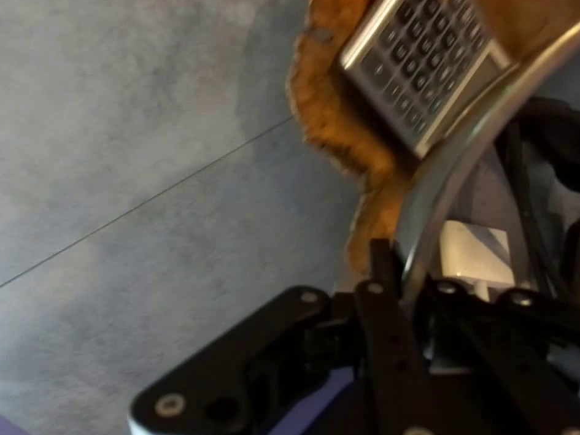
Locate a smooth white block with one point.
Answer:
(476, 251)

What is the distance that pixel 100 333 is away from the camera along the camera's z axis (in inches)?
13.91

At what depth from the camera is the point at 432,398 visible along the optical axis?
0.250 feet

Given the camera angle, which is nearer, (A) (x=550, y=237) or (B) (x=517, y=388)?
(B) (x=517, y=388)

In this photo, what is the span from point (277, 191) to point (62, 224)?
150 mm

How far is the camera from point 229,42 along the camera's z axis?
0.290 metres

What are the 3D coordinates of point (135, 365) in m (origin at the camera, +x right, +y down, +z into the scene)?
(-0.127, 0.123, 0.378)

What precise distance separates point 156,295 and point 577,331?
0.306m

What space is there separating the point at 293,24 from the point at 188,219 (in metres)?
0.154

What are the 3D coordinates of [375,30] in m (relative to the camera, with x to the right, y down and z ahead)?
(0.052, -0.114, 0.273)

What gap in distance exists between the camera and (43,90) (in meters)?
0.269

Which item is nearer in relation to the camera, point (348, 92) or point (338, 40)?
point (338, 40)

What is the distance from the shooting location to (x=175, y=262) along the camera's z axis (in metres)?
0.348

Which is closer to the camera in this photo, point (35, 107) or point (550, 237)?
point (550, 237)

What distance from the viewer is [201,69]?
0.292m

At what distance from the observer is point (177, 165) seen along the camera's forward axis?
31.5cm

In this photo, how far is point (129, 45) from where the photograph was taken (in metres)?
0.273

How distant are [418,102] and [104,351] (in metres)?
0.306
